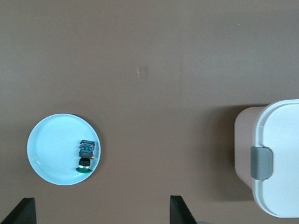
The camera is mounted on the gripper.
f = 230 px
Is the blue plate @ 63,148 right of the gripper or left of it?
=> left
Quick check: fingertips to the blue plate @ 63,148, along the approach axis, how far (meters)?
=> 0.419
